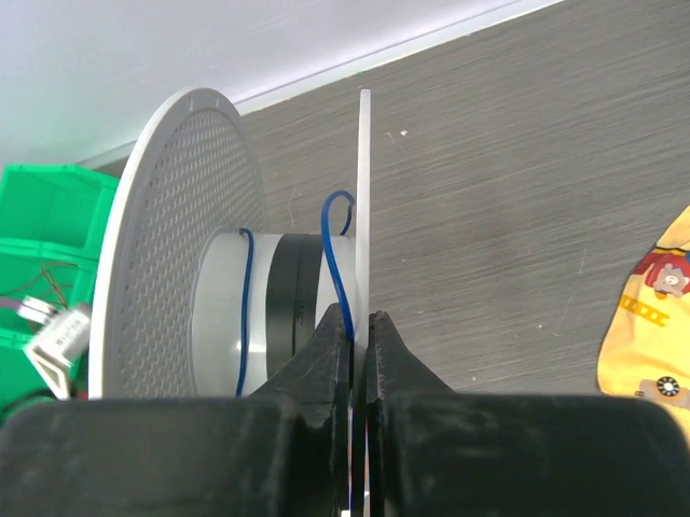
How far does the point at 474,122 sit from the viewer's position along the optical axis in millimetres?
551

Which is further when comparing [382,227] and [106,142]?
[106,142]

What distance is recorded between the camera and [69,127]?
0.712m

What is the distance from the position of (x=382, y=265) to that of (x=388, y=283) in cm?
2.4

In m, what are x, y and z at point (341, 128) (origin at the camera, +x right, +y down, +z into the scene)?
(-0.003, -0.170, 0.615)

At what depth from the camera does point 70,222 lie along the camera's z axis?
72.5 centimetres

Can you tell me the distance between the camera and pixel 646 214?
0.460m

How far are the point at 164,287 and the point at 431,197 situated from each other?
1.442ft

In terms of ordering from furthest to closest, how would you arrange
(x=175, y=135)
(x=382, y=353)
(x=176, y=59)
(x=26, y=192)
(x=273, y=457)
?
(x=26, y=192), (x=176, y=59), (x=175, y=135), (x=382, y=353), (x=273, y=457)

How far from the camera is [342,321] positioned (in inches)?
5.05

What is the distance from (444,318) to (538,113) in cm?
25.9

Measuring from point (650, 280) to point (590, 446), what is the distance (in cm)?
47.7

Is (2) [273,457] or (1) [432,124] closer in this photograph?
(2) [273,457]

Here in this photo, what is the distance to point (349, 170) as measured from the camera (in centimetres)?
59.5

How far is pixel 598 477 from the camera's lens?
0.030m

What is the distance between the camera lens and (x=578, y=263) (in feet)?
1.550

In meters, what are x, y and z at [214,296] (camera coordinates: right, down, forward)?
(-0.046, 0.014, 0.167)

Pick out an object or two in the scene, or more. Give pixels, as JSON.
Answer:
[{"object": "cables", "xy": [244, 313]}]
